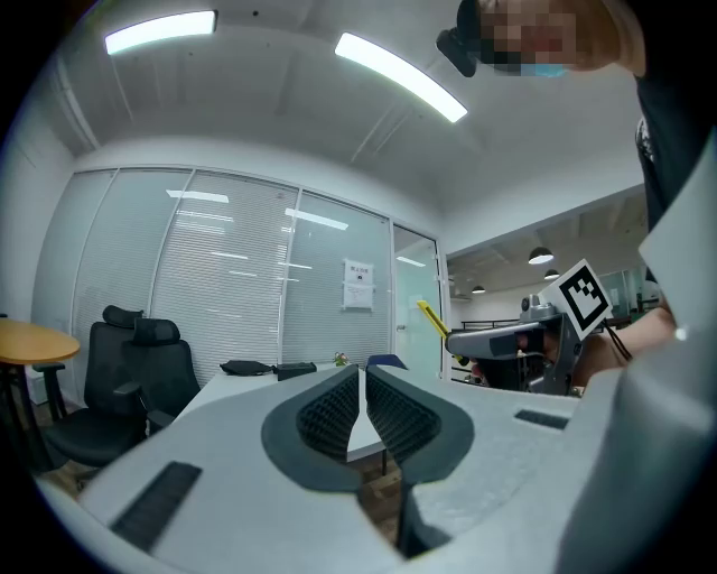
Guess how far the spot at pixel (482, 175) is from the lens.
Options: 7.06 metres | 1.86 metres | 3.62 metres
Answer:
1.86 metres
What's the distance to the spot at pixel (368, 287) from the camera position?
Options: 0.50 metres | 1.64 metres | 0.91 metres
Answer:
1.64 metres
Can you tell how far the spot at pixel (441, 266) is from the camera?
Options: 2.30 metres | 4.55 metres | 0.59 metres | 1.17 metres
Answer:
2.30 metres
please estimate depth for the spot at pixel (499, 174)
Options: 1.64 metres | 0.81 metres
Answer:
1.64 metres
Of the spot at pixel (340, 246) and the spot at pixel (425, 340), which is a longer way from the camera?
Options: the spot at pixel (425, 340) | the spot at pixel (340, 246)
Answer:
the spot at pixel (425, 340)
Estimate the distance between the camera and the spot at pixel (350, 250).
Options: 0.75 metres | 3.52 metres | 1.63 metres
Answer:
1.63 metres
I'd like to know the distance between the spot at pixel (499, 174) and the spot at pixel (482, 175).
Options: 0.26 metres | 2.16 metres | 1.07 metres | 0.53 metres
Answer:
0.26 metres
